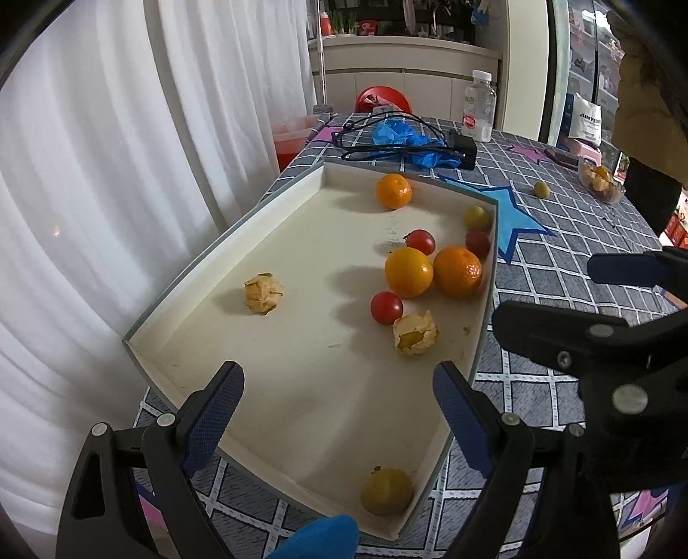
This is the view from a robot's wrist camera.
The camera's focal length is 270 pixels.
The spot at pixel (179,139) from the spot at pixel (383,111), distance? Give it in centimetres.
Estimated: 92.7 cm.

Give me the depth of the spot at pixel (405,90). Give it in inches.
Depth: 45.3 in.

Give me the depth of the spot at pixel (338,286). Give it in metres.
Roughly 0.203 m from the viewpoint.

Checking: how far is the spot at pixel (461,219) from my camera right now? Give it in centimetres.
24.5 cm, roughly.

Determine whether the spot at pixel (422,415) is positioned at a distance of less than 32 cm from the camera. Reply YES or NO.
YES.

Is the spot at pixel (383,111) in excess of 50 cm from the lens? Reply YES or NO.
YES.

